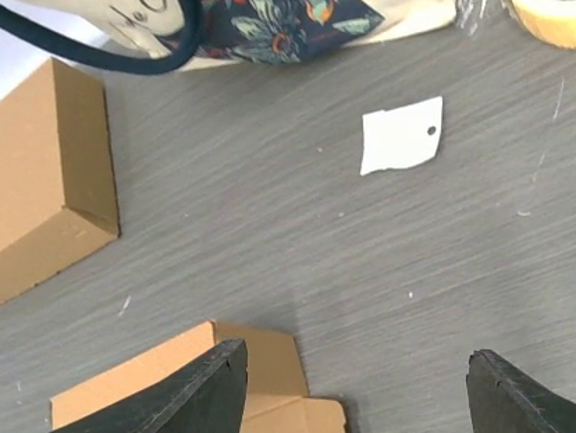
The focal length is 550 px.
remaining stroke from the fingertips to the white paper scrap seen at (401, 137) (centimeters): 27
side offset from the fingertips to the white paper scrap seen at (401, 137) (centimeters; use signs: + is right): 3
